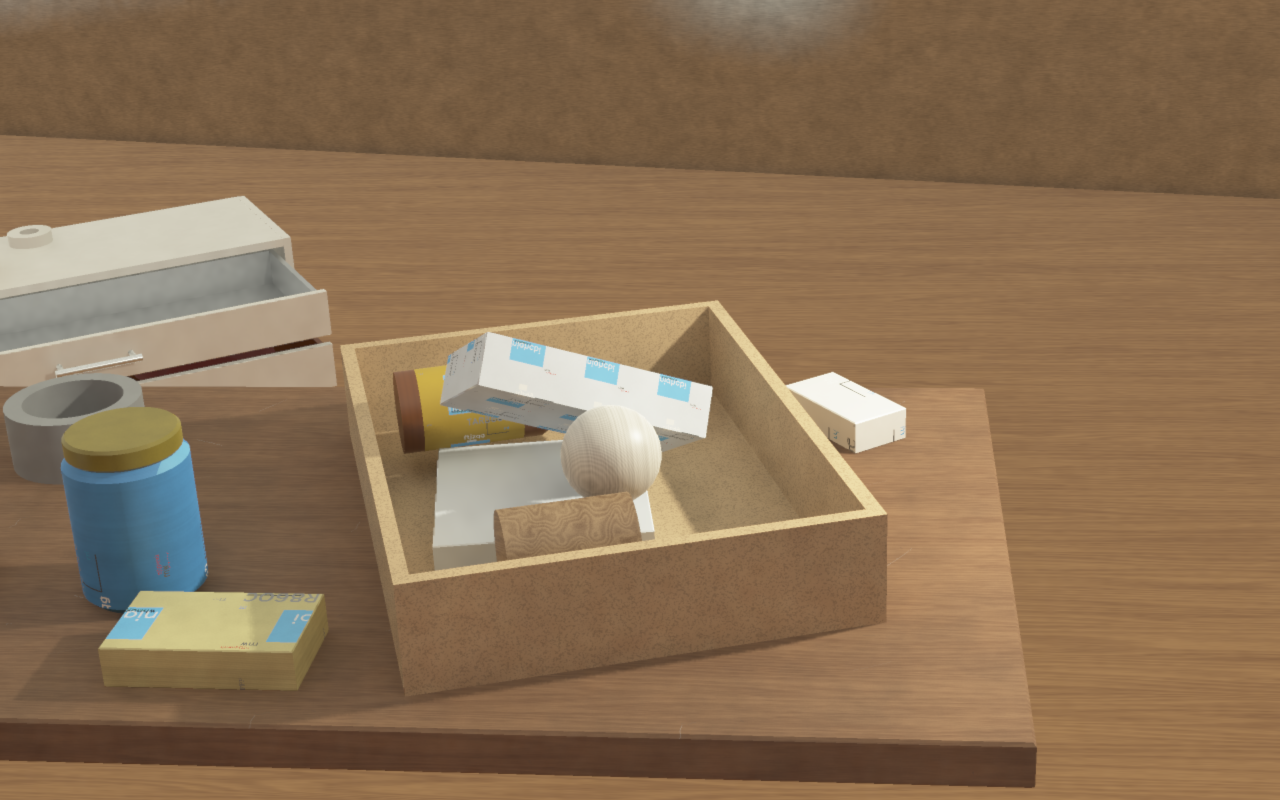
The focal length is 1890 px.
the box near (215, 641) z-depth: 1.13 m
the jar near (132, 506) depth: 1.19 m
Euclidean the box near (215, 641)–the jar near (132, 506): 0.12 m
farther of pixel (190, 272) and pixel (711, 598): Pixel (190, 272)
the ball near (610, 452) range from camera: 1.21 m
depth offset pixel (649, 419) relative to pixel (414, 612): 0.18 m
